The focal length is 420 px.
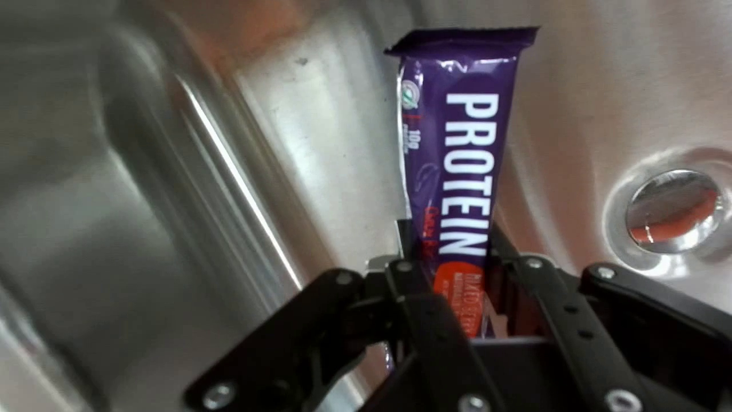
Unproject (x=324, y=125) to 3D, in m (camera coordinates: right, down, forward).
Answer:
(-0.022, -0.037, 0.201)

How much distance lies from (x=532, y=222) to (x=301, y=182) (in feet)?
0.386

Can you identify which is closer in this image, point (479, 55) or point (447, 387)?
point (447, 387)

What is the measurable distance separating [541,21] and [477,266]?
11.0 cm

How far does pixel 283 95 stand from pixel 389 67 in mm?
51

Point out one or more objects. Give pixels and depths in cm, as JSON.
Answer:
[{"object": "round drain", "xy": [671, 212], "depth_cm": 20.1}]

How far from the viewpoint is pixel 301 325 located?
0.100 meters

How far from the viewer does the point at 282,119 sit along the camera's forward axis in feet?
0.660

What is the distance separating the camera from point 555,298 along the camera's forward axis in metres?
0.100

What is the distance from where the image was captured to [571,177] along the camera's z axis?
20.0 cm

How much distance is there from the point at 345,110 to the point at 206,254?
0.298 feet

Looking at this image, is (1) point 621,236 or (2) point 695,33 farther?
(1) point 621,236

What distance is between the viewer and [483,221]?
0.136 meters

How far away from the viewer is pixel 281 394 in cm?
8.3

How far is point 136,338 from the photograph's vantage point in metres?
0.144

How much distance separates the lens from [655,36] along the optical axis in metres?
0.175

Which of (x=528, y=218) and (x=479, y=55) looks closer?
(x=479, y=55)

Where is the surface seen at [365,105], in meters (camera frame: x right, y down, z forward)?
(-0.002, -0.045, 0.196)
